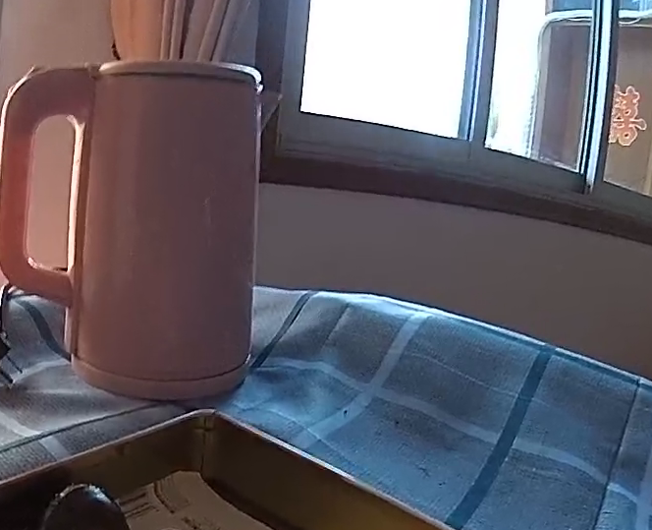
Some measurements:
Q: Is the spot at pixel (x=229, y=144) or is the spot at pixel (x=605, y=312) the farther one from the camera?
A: spot at pixel (x=605, y=312)
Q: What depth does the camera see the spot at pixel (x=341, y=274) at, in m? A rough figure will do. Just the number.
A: 1.3
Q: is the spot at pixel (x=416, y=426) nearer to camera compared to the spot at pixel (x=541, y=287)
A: yes
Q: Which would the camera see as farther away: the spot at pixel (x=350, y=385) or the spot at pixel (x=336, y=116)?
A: spot at pixel (x=336, y=116)
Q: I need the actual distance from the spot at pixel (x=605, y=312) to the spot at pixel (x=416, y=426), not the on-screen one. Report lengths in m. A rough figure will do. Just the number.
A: 1.7
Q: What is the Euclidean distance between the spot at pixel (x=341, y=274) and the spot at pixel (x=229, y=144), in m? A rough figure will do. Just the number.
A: 0.9
